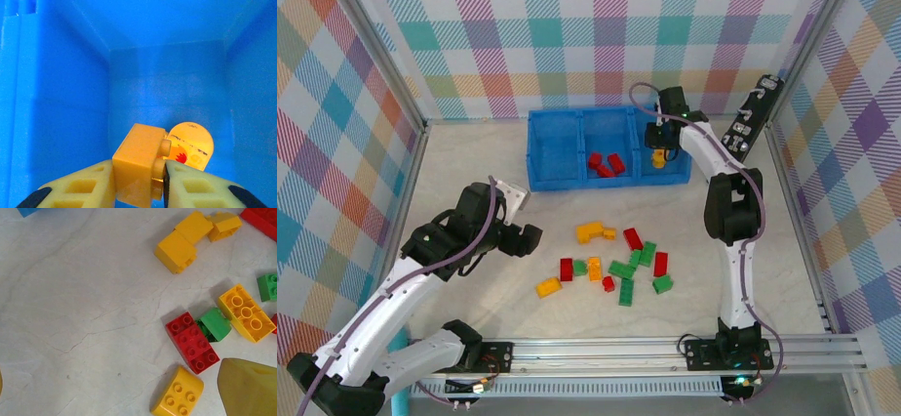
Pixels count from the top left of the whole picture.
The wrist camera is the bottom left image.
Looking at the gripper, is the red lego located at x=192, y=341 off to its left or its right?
right
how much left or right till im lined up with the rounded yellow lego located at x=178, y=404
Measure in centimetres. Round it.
8 centimetres right
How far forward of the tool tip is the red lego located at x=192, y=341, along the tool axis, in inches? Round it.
6 inches
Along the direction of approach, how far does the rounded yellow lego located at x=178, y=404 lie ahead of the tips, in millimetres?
112 millimetres
